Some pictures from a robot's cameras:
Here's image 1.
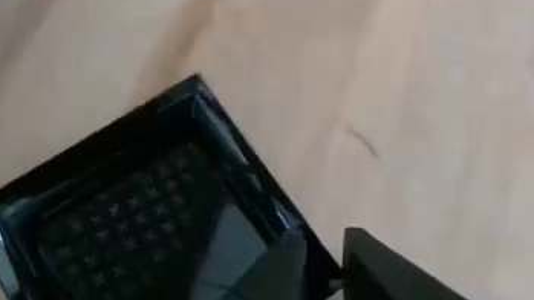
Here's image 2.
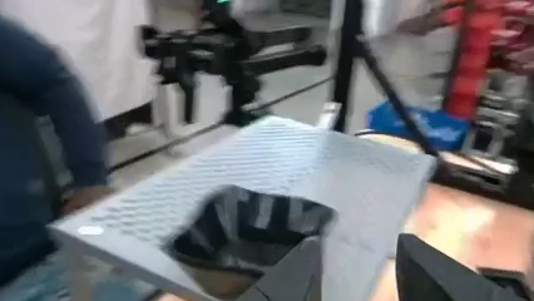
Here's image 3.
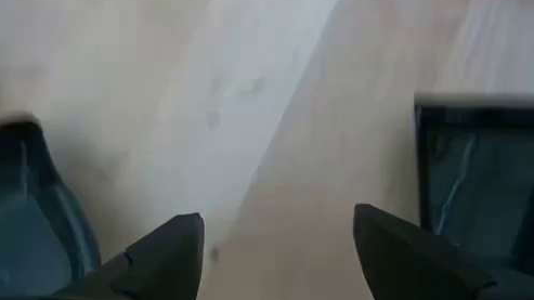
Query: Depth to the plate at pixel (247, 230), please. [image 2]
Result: 29.3 centimeters.
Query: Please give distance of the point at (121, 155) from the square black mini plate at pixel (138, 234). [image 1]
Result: 2.1 centimeters.
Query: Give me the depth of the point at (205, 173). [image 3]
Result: 12.6 centimeters.
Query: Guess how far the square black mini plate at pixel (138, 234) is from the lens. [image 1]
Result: 12.1 centimeters.
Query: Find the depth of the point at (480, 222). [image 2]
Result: 61.8 centimeters.
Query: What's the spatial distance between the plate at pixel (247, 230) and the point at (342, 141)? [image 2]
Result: 25.1 centimeters.
